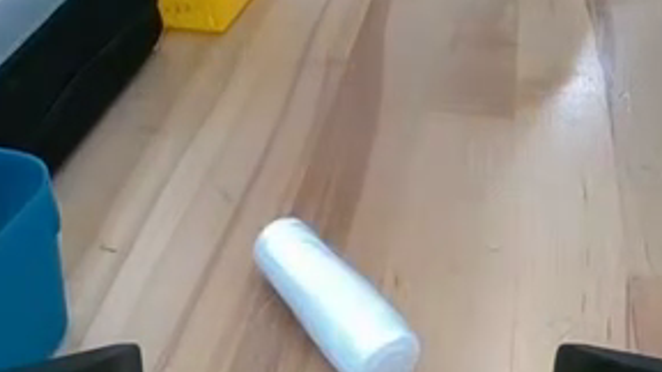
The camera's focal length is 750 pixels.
The point at (316, 194): less than 500 millimetres from camera? Write 1 for yes and 0 for no. 1
The point at (359, 33): less than 800 millimetres from camera? Write 1 for yes and 0 for no. 1
The point at (148, 230): less than 580 millimetres from camera? Write 1 for yes and 0 for no. 1
The point at (17, 258): less than 110 millimetres from camera? Write 1 for yes and 0 for no. 0
The point at (168, 115): less than 200 millimetres from camera? Write 1 for yes and 0 for no. 0
